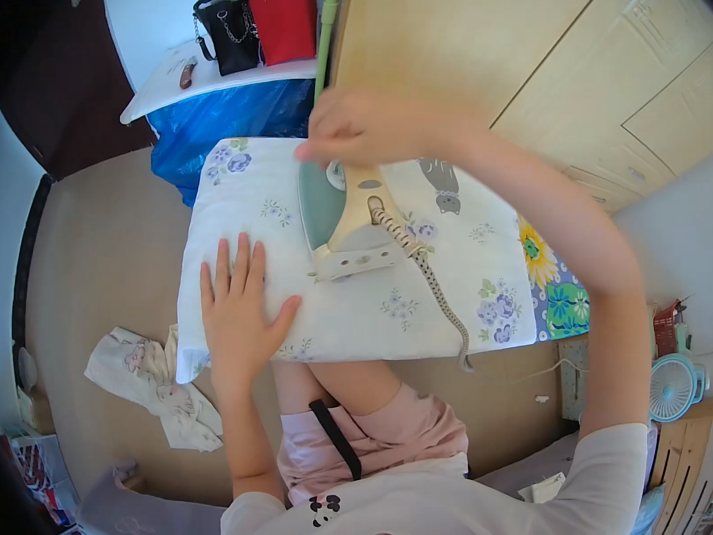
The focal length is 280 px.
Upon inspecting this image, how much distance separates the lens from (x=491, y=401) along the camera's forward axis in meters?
0.800

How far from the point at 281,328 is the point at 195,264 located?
140 millimetres

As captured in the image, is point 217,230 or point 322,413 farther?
point 322,413

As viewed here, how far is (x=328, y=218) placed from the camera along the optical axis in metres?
0.293

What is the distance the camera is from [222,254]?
0.300m

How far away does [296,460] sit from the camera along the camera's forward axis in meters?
0.402

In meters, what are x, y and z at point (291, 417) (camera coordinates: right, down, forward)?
(-0.121, 0.263, 0.424)

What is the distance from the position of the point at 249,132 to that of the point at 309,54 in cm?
22.8

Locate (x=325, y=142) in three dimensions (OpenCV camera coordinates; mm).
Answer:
(-26, -97, 198)

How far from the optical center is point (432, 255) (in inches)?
14.07

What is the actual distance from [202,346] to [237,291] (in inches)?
3.91

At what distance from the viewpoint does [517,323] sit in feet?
1.135

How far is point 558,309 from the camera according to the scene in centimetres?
35.8

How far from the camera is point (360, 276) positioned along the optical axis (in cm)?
33.2

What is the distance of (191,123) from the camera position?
504 mm

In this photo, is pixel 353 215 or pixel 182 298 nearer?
pixel 353 215

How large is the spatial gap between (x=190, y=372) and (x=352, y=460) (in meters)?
0.292

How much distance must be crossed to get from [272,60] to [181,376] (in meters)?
0.625

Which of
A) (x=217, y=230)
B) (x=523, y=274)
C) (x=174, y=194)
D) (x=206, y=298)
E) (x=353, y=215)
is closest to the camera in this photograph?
(x=353, y=215)

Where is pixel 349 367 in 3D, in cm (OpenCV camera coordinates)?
(-1.3, 15.4, 40.5)

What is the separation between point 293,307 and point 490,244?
289 millimetres

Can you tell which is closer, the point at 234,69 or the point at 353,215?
the point at 353,215

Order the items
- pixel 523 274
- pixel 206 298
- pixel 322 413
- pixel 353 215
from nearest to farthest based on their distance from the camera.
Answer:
pixel 353 215, pixel 206 298, pixel 523 274, pixel 322 413
